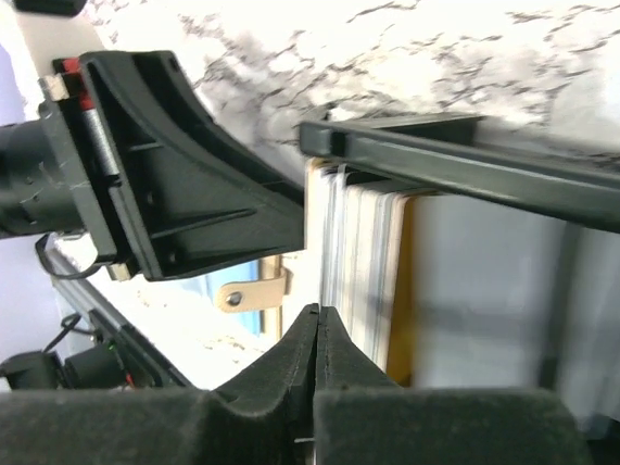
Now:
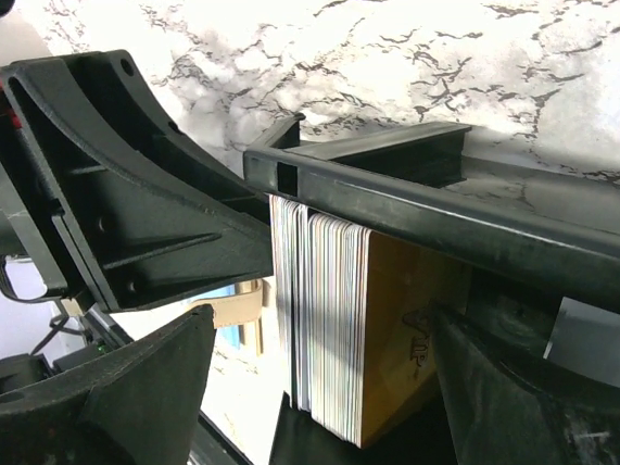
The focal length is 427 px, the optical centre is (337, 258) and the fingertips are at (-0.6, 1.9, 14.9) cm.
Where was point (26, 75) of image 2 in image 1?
[101, 62]
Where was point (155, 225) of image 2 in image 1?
[197, 200]
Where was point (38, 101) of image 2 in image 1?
[109, 84]
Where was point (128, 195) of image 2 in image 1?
[176, 171]
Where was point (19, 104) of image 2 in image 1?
[93, 86]
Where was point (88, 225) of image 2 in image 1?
[140, 197]
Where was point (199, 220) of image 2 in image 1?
[237, 196]
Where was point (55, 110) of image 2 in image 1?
[123, 92]
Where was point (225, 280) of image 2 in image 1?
[256, 254]
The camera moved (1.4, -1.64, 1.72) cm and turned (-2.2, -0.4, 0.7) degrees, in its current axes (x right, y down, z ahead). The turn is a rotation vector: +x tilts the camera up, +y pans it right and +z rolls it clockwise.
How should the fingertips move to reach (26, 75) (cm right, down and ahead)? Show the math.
Match in image 1: (101, 62)
Lens distortion: small
Corrected for the turn = (101, 62) rotated by (2.2, 0.4, -0.7) degrees = (98, 46)
Shift in x = 98 - 26 = 72 px
Pixels from centre = 98 - 337 = -239 px
Depth = (focal length × move right - pixels from centre × move ahead) / shift = (427 × 1.4 - (-239) × 1.72) / 72 = (597.8 - (-411.08)) / 72 = 1008.88 / 72 = 14.0 cm
Right of the camera ≈ -10.4 cm
Down from the camera ≈ -6.1 cm
Offset = (right, down, depth) - fingertips = (-10.4, -6.1, 14.0) - (-0.6, 1.9, 14.9) = (-9.8, -8.0, -0.9) cm
Between the fingers? no
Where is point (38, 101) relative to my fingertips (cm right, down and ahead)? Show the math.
Match in image 1: (109, 84)
Lens distortion: small
Corrected for the turn = (109, 84) rotated by (2.2, 0.4, -0.7) degrees = (107, 68)
Shift in x = 107 - 38 = 69 px
Pixels from centre = 107 - 337 = -230 px
Depth = (focal length × move right - pixels from centre × move ahead) / shift = (427 × 1.4 - (-230) × 1.72) / 69 = (597.8 - (-395.6)) / 69 = 993.4 / 69 = 14.4 cm
Right of the camera ≈ -10.3 cm
Down from the camera ≈ -5.4 cm
Offset = (right, down, depth) - fingertips = (-10.3, -5.4, 14.4) - (-0.6, 1.9, 14.9) = (-9.7, -7.3, -0.5) cm
Between the fingers? no
